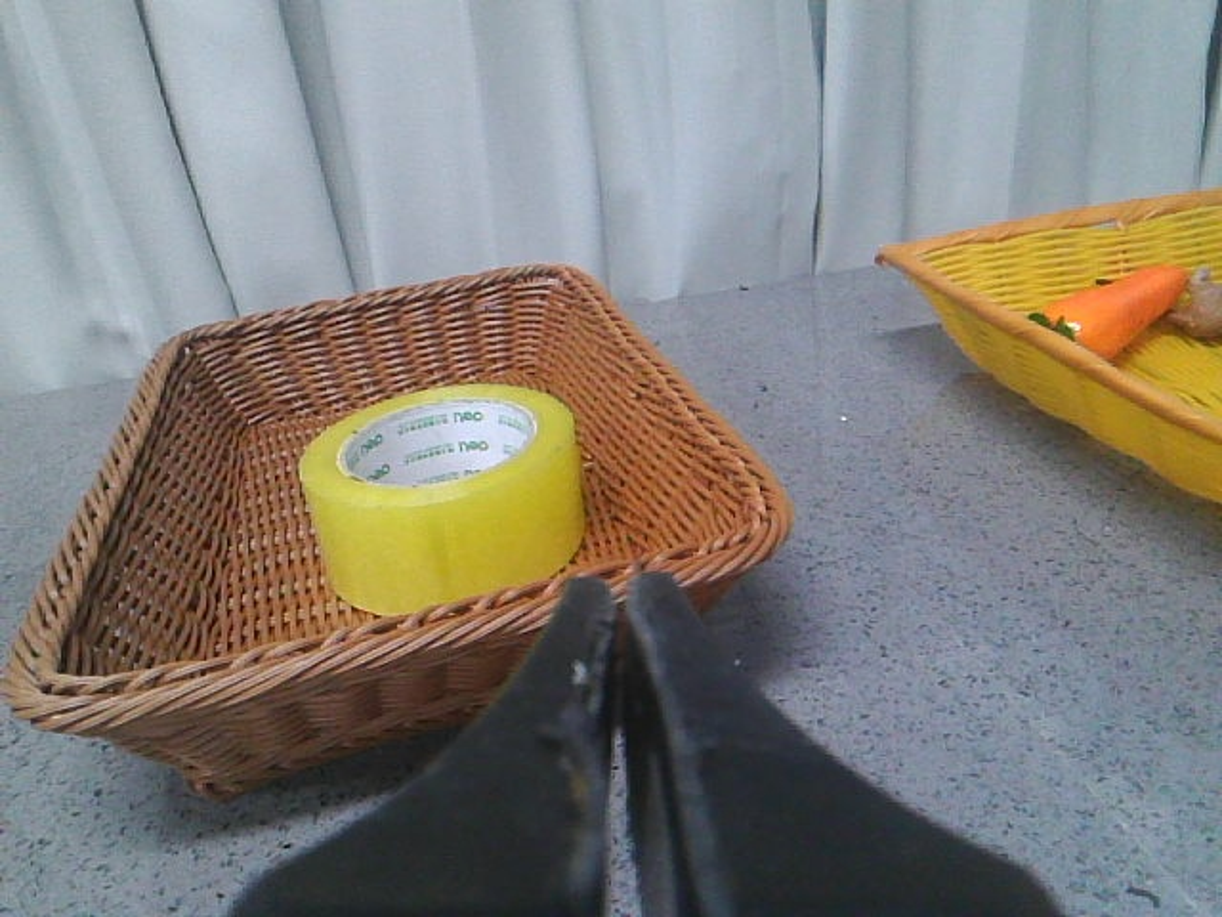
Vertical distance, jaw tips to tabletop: 151 mm
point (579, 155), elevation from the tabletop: 111 mm
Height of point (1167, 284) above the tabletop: 39 mm
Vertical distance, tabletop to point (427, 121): 146 mm
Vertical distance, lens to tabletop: 231 mm
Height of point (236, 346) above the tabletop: 55 mm
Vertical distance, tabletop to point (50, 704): 68 mm
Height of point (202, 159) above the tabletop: 140 mm
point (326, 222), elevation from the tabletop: 91 mm
